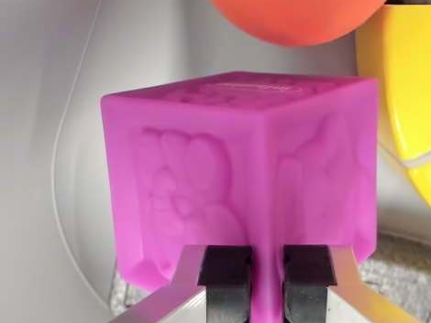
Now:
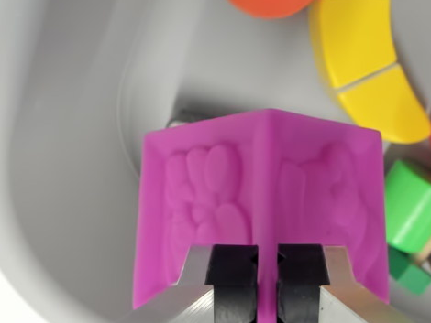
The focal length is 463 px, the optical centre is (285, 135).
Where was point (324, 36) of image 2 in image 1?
[391, 72]
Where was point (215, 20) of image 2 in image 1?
[208, 42]
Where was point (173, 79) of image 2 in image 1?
hidden
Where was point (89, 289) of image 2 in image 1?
out of view
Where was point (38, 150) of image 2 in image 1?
out of view
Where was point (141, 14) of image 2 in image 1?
[86, 32]
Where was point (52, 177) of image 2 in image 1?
out of view
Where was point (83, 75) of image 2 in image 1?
out of view
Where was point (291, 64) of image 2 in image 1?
hidden
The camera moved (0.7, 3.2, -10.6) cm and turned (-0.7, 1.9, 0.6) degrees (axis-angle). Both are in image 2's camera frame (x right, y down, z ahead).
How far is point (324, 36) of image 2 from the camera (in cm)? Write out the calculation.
In image 1: (391, 72)
Lens distortion: small
With the camera's turn undone = (391, 72) rotated by (0.7, -1.9, -0.6) degrees = (374, 66)
Shift in x = 374 - 324 = 50 px
Pixels from centre = 374 - 285 = 89 px
Depth = (focal length * move right - pixels from centre * move ahead) / shift = (463 * 0.7 - 89 * (-10.6)) / 50 = (324.1 - (-943.4)) / 50 = 1267.5 / 50 = 25.4 cm
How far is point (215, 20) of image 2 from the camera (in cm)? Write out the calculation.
In image 1: (208, 42)
Lens distortion: small
With the camera's turn undone = (208, 42) rotated by (0.7, -1.9, -0.6) degrees = (191, 36)
Shift in x = 191 - 215 = -24 px
Pixels from centre = 191 - 285 = -94 px
Depth = (focal length * move right - pixels from centre * move ahead) / shift = (463 * 0.7 - (-94) * (-10.6)) / (-24) = (324.1 - 996.4) / (-24) = -672.3 / (-24) = 28.0 cm
